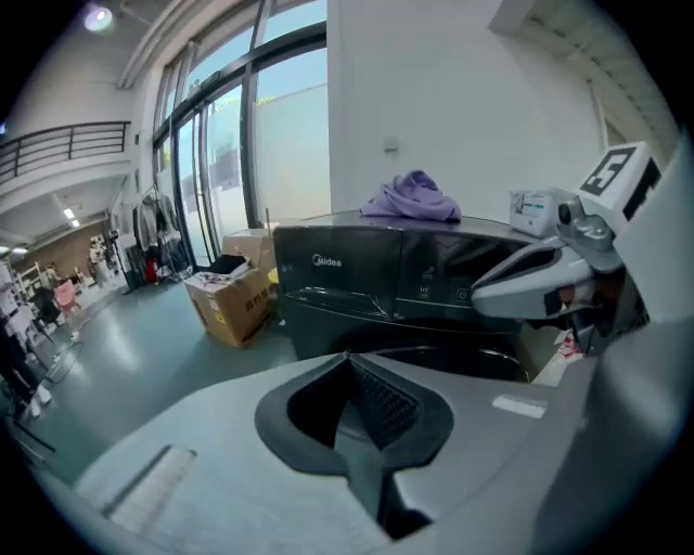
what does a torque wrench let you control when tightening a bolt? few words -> how much torque is applied
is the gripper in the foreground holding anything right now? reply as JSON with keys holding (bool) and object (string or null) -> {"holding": false, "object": null}
Tell me the distance from the viewpoint to the surface at (264, 201). -> about 1.501 m
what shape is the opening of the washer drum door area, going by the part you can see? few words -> curved, looks round
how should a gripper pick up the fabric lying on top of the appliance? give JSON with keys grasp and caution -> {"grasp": "pinch a raised fold from above and lift straight up", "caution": "it's soft and loose, so check that no part drags or snags while lifting"}
